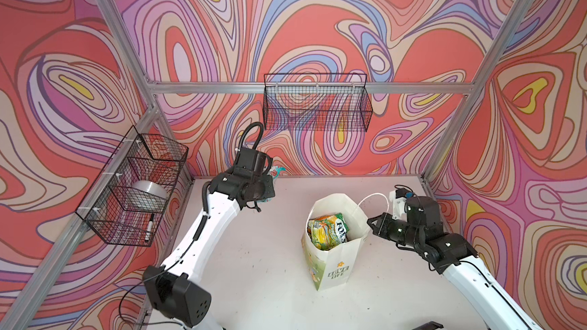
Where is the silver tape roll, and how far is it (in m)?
(151, 189), 0.746 m
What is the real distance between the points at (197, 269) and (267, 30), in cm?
77.7
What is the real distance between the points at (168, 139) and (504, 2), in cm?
114.0
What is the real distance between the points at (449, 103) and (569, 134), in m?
0.449
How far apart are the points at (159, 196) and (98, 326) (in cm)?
39.1
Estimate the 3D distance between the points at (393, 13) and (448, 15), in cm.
17.2
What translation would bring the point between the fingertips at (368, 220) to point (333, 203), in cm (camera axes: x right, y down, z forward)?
-9.8, -5.1, 6.3
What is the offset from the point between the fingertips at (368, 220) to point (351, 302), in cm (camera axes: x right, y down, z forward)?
-3.5, 28.9, 8.9
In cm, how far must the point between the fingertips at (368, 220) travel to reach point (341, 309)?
32.4
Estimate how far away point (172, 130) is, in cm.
106.0
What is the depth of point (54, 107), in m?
0.575
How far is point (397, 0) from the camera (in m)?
0.764
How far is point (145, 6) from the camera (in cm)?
74.4
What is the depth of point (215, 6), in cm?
75.9
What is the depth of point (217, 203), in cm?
51.0
